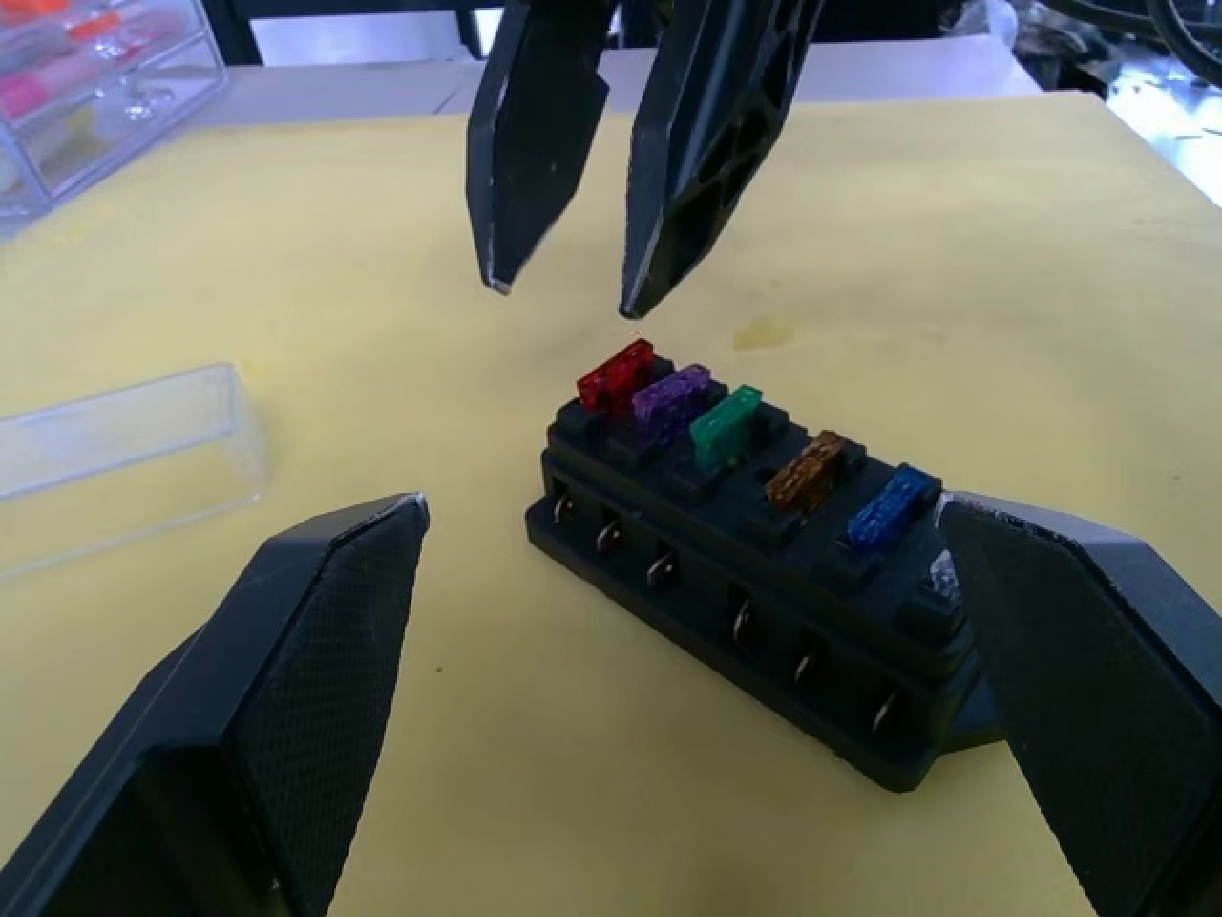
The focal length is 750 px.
**Question:** will need to grip the purple fuse at (673, 402), how wide is it
**Answer:** 12 mm

**Question:** Give me the range from the camera to the green fuse at (722, 430).
**Answer:** 149 mm

